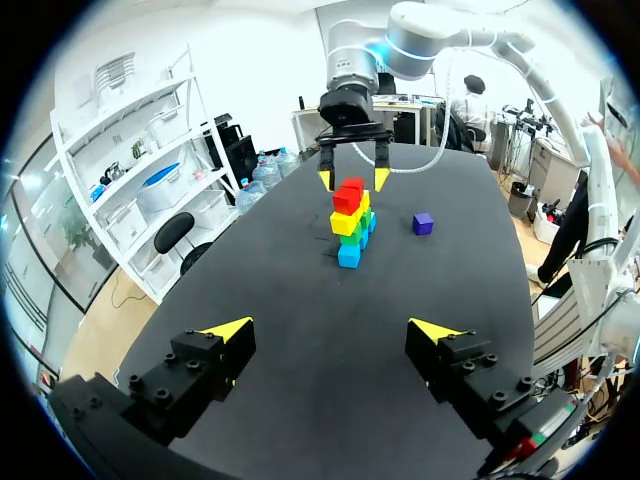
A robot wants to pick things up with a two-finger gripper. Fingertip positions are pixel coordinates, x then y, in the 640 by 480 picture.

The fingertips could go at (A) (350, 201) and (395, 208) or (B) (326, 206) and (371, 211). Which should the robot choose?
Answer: B

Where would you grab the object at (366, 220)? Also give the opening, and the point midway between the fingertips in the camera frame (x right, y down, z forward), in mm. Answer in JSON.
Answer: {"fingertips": [[329, 201], [373, 207]], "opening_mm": 75, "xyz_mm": [34, -65, 336]}

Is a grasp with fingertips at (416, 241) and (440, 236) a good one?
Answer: No

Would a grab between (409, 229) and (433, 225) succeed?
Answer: Yes

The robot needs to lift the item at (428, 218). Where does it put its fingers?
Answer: [[410, 221], [434, 233]]

